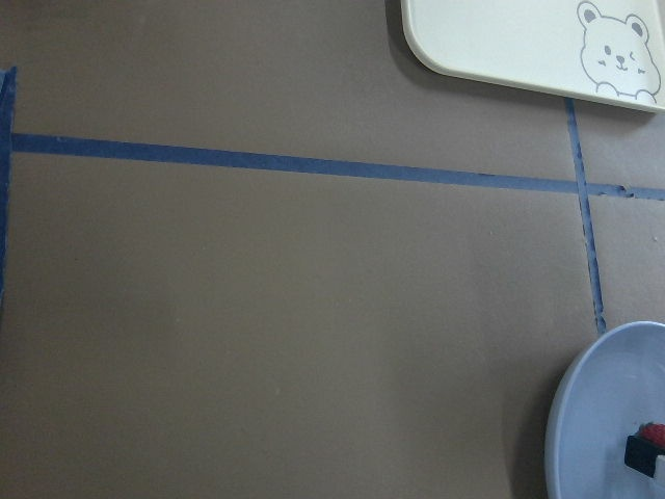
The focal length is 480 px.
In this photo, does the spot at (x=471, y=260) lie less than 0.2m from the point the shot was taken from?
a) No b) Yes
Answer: a)
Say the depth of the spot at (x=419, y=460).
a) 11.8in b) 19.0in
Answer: a)
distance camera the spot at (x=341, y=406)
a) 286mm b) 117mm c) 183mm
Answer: a)
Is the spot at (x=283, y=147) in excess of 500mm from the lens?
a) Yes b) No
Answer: b)
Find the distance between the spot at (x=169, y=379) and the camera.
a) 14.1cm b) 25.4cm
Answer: b)
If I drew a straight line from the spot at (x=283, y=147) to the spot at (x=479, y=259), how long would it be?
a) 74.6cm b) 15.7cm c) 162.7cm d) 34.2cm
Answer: b)
